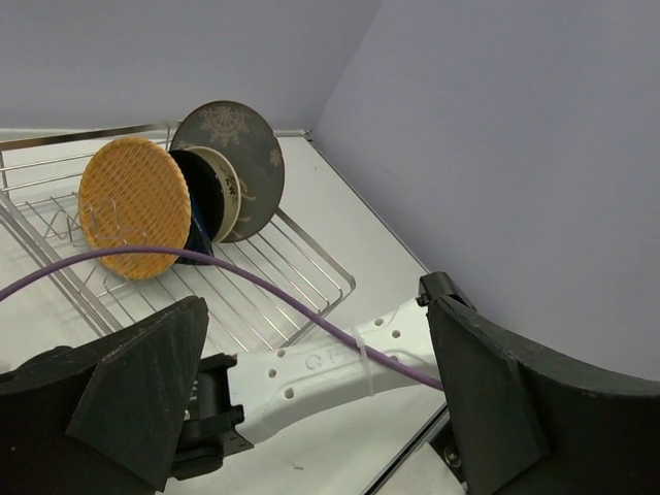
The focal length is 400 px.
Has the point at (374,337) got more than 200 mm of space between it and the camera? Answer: yes
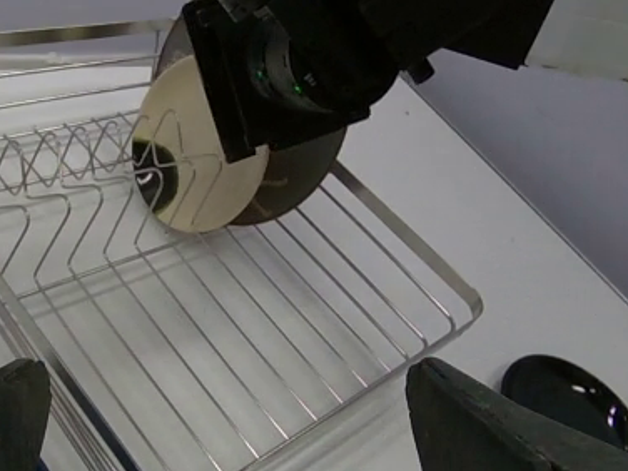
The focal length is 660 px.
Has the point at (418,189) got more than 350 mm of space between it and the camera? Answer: yes
